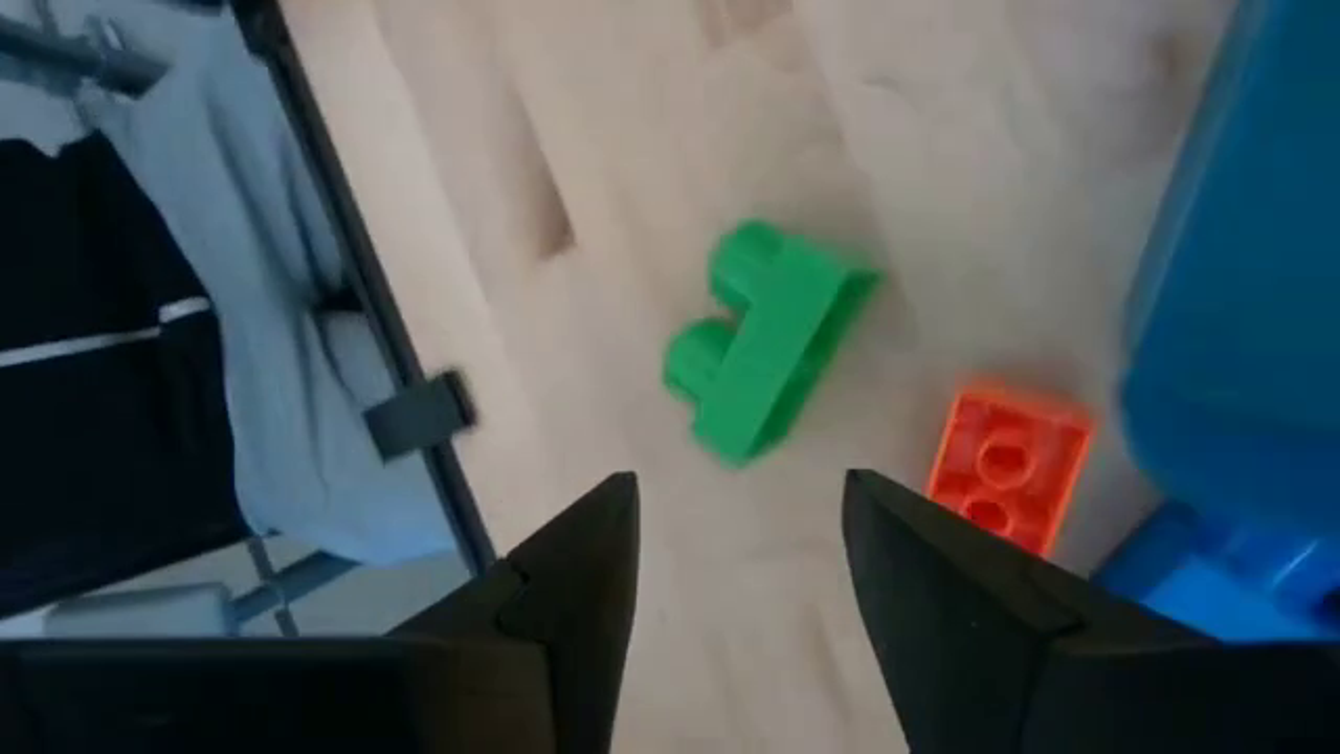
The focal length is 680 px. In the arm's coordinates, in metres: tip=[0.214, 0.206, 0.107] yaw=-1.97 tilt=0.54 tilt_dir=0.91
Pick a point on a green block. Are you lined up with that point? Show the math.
Green block: at (765, 357)
Where the gripper would land: (886, 375)
Error right in the picture ≈ -0.025 m
Error up in the picture ≈ 0.009 m
Picture right, in the arm's axes = (cos(yaw), sin(yaw)) = (cos(-1.97), sin(-1.97)) = (-0.389, -0.921)
Picture up, in the arm's axes = (-sin(yaw), cos(yaw)) = (0.921, -0.389)
Move = error right · picture right + error up · picture up = -0.025 · (-0.389, -0.921) + 0.009 · (0.921, -0.389) = (0.018, 0.020) m
New position = tip + move = (0.214, 0.206) + (0.018, 0.020) = (0.232, 0.226) m
Distance to move = √(0.018² + 0.020²) = 0.027 m
Lined up (within 0.02 m)? 0.027 ≥ 0.02, so no
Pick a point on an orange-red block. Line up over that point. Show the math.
Orange-red block: at (1012, 468)
Where the gripper would land: (886, 375)
Error right in the picture ≈ 0.036 m
Error up in the picture ≈ -0.016 m
Picture right, in the arm's axes = (cos(yaw), sin(yaw)) = (cos(-1.97), sin(-1.97)) = (-0.389, -0.921)
Picture up, in the arm's axes = (-sin(yaw), cos(yaw)) = (0.921, -0.389)
Move = error right · picture right + error up · picture up = 0.036 · (-0.389, -0.921) + (-0.016) · (0.921, -0.389) = (-0.029, -0.027) m
New position = tip + move = (0.214, 0.206) + (-0.029, -0.027) = (0.185, 0.179) m
Distance to move = √((-0.029)² + (-0.027)²) = 0.040 m
Already lined up (within 0.02 m)? 0.040 ≥ 0.02, so no
